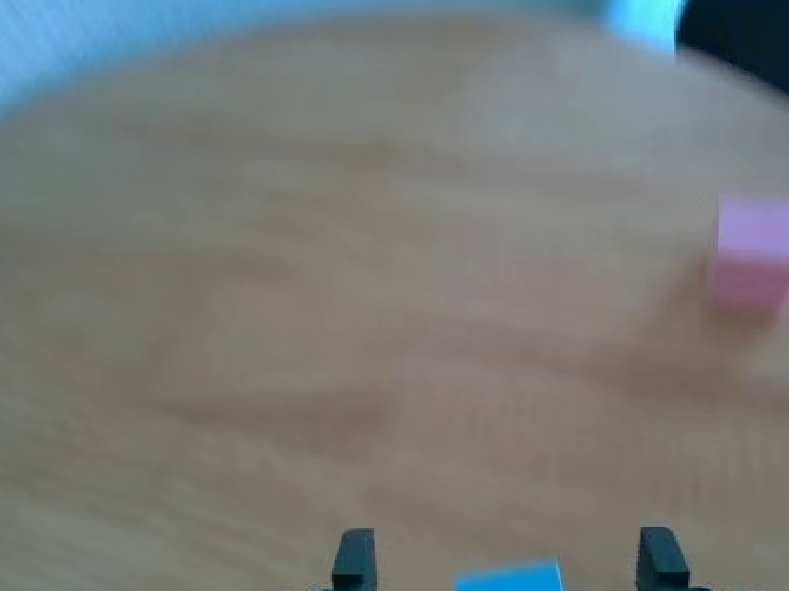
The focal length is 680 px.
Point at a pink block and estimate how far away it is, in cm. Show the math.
Pixel: (755, 254)
Opposite edges: (747, 317), (767, 199)
Span in the image = √((767 − 747)² + (317 − 199)²) = 120 px
Real span ≈ 4.6 cm
Distance = focal length × real span / span in the image = 680 × 4.6 / 120 = 26.1 cm
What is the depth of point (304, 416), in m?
0.267
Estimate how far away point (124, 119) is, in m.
0.394
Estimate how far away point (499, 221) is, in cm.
31.5
